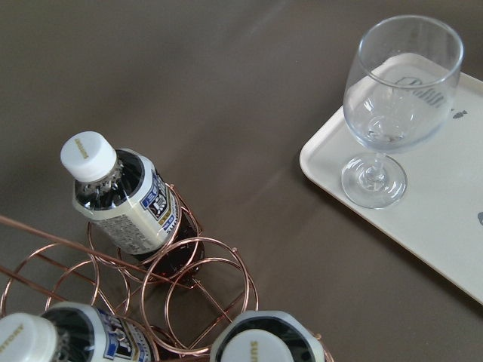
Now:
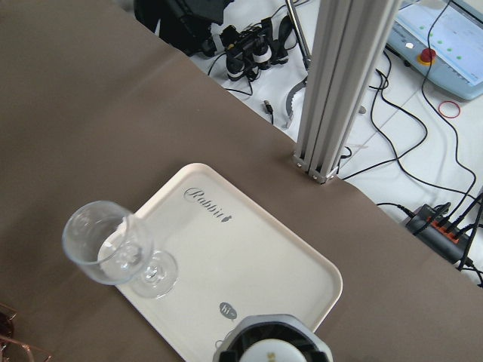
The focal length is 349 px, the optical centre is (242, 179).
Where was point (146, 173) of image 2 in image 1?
[336, 71]
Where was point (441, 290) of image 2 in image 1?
out of view
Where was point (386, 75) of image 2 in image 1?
out of view
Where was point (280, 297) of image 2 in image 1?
out of view
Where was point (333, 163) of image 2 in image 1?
out of view
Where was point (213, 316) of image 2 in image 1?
[472, 229]
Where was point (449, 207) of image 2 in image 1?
out of view
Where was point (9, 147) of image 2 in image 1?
[167, 60]
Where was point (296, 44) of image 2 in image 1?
out of view
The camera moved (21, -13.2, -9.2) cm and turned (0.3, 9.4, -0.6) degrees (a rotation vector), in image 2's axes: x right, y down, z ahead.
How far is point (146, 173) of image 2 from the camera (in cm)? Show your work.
Same point in image 1: (336, 71)
Lens distortion: small
Corrected for the turn = (336, 71) rotated by (-0.3, -9.4, 0.6) degrees = (278, 77)
Disparity in x = 278 - 146 = 132 px
Pixels from centre = 278 - 242 = 36 px
Depth = (focal length · move right - pixels from centre · move ahead) / disparity = (349 · 21 - 36 · (-9.2)) / 132 = (7329 - (-331.2)) / 132 = 7660.2 / 132 = 58.0 cm
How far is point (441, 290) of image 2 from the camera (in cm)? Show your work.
Same point in image 1: out of view, so can't triangulate
Depth by eye ≈ 47.3 cm
